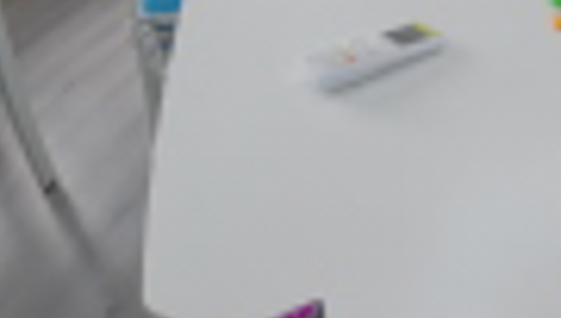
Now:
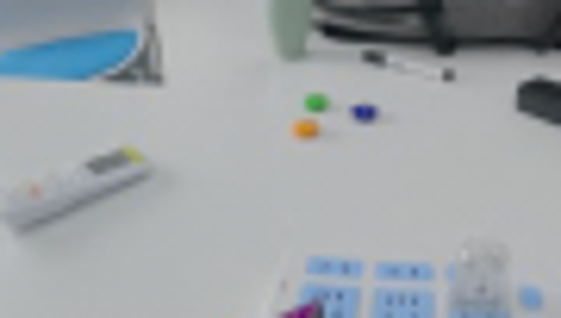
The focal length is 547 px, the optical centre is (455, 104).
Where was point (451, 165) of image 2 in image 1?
out of view
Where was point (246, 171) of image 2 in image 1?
[527, 53]
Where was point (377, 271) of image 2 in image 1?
out of view
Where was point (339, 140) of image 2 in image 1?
out of view
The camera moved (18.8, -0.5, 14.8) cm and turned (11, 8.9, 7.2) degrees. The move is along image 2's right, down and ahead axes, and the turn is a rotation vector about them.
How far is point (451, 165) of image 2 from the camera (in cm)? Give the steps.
Same point in image 1: out of view, so can't triangulate
Depth ~ 54.3 cm
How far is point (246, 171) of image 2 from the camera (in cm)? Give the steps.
Same point in image 1: (527, 53)
Lens distortion: too large to triangulate
Depth ~ 50.3 cm
